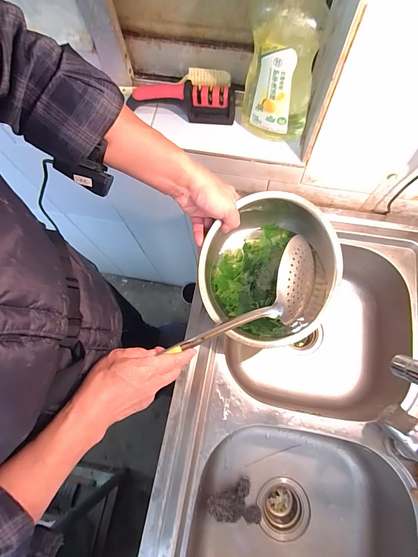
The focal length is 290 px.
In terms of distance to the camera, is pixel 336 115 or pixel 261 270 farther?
pixel 261 270

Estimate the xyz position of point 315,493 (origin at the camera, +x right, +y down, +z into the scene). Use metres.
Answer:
(0.225, 0.446, 0.601)

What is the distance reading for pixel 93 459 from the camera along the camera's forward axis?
1.21 metres

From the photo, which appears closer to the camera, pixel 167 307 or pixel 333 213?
pixel 333 213

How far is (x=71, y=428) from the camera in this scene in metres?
0.34

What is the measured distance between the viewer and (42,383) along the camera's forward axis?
0.912 ft

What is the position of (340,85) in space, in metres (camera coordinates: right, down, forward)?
(0.178, -0.258, 0.379)

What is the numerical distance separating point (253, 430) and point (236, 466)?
0.266ft

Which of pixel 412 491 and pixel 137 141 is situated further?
pixel 412 491

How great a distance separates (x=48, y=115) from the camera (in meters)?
0.32

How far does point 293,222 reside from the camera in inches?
20.07

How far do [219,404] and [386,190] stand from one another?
0.50 m

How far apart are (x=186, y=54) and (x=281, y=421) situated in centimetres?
67.6

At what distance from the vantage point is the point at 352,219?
0.59 metres

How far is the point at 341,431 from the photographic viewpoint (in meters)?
0.49

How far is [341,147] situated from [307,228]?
0.14 metres

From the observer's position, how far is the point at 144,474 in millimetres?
1235

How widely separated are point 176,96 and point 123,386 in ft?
1.58

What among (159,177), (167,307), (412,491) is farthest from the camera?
(167,307)

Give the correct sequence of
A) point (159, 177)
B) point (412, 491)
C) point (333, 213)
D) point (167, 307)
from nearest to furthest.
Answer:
point (159, 177), point (412, 491), point (333, 213), point (167, 307)

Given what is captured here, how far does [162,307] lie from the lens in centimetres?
138.1

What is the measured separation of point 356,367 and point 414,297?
0.861 feet

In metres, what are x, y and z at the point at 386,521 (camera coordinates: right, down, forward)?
(0.336, 0.455, 0.535)
